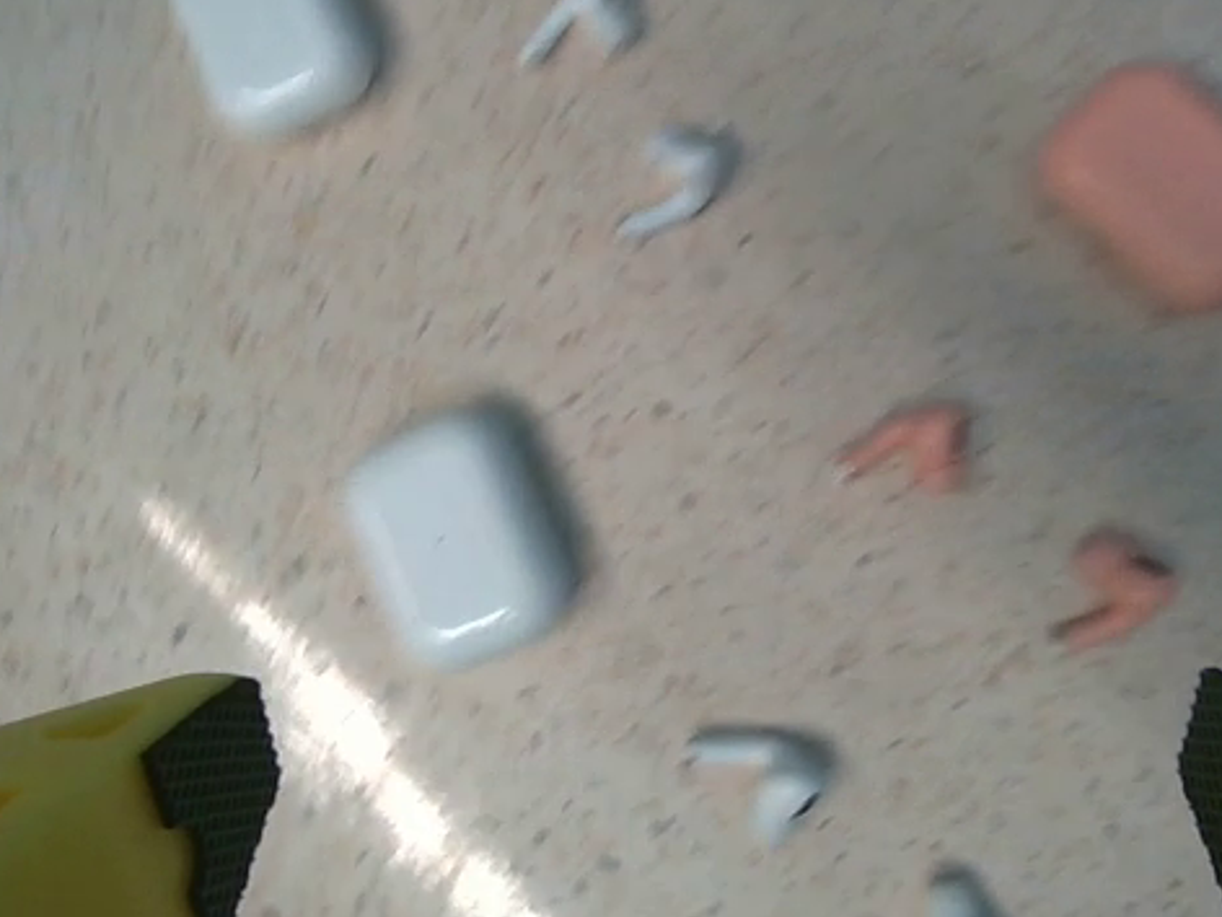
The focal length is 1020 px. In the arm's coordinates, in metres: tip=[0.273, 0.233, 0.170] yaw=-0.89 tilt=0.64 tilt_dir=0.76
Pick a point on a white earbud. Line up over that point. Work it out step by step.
White earbud: at (796, 762)
Going straight down, the gripper lands at: (761, 605)
Error right in the picture ≈ 0.007 m
Error up in the picture ≈ -0.035 m
Picture right, in the arm's axes = (cos(yaw), sin(yaw)) = (cos(-0.89), sin(-0.89)) = (0.629, -0.777)
Picture up, in the arm's axes = (-sin(yaw), cos(yaw)) = (0.777, 0.629)
Move = error right × picture right + error up × picture up = 0.007 × (0.629, -0.777) + (-0.035) × (0.777, 0.629) = (-0.023, -0.027) m
Target = tip + move = (0.273, 0.233) + (-0.023, -0.027) = (0.250, 0.206) m
Length of the move = √((-0.023)² + (-0.027)²) = 0.035 m
Lined up already (within 0.02 m)? 0.035 ≥ 0.02, so no
